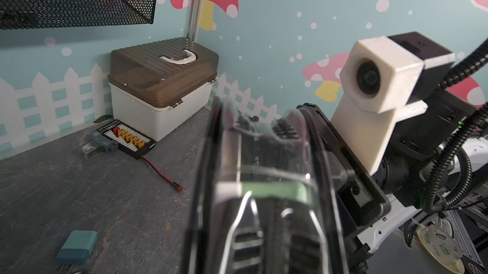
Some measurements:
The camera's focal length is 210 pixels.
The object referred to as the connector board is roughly 148 mm long.
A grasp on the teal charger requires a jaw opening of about 48 mm.
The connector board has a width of 68 mm.
